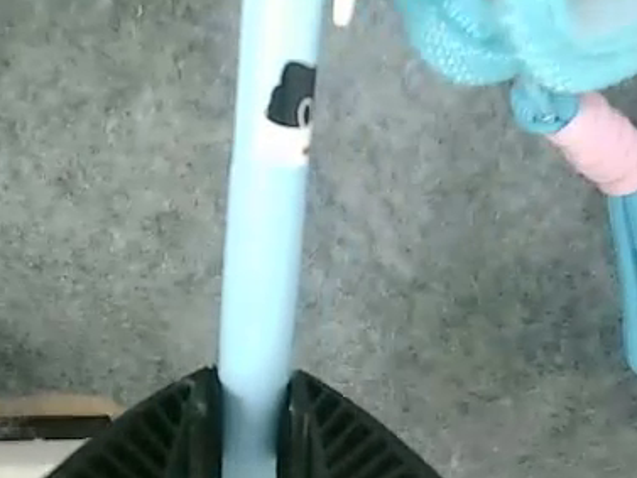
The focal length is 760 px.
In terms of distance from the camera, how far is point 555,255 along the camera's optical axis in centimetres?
22.9

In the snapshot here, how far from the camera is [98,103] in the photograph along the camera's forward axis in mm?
205

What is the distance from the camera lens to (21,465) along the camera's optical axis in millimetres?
214

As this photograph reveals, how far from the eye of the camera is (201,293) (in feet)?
0.728

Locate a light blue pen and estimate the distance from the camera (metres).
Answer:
[266,191], 0.118 metres

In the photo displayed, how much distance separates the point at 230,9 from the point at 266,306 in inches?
4.20

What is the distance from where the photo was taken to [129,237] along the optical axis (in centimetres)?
21.5

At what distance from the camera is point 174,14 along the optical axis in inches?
7.92

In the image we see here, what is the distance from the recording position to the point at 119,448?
0.107m

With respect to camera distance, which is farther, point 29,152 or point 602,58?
point 29,152

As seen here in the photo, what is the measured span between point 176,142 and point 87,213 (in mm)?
32

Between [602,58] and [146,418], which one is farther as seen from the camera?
[602,58]

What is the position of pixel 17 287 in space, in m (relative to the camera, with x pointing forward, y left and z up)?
(0.217, 0.086, -0.014)

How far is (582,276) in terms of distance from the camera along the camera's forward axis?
0.758 ft

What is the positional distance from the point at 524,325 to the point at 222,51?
0.395 ft

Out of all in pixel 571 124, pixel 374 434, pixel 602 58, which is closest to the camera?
pixel 374 434

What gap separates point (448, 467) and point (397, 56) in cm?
13.0

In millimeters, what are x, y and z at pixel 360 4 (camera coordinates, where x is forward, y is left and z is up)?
(205, -11, 62)
